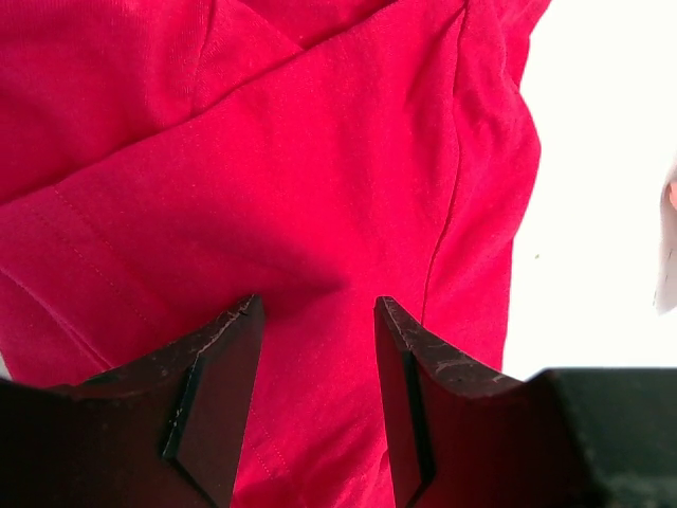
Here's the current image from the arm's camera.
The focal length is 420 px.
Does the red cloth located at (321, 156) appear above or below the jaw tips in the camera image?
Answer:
Above.
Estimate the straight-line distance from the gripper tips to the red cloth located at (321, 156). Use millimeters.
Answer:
~55 millimeters.
